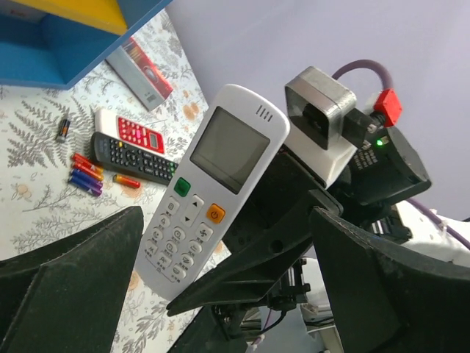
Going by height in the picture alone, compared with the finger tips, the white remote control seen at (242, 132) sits higher.
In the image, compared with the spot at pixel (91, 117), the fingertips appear lower.
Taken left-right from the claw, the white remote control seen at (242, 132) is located 0.8 centimeters to the right.
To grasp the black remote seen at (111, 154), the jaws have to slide left.
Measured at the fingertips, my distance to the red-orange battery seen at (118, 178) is 31.2 centimeters.
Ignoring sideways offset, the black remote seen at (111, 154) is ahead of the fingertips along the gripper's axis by 19.9 centimeters.
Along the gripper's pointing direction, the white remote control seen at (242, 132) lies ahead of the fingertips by 3.6 centimeters.
